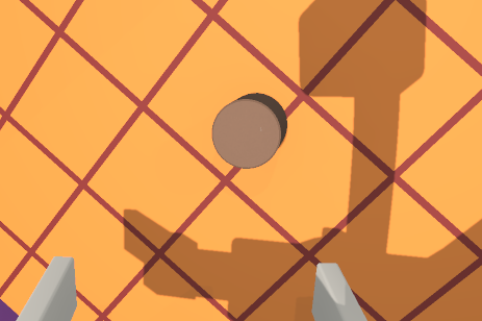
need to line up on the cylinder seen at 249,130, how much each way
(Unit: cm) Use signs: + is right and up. (+1.9, +4.7)
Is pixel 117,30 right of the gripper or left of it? left
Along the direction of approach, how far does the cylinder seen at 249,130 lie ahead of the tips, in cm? 2.6
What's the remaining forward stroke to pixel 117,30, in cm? 6.7
